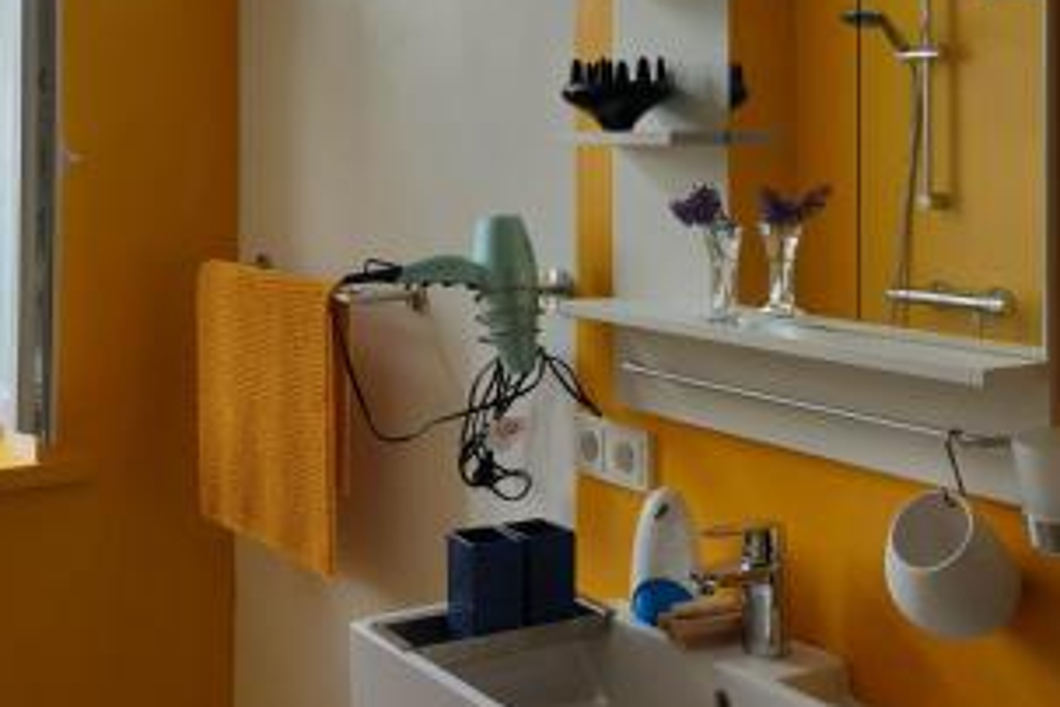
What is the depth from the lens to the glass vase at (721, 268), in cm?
172.0
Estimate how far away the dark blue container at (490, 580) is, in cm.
178.4
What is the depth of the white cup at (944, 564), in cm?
137.1
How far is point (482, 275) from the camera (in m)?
1.929
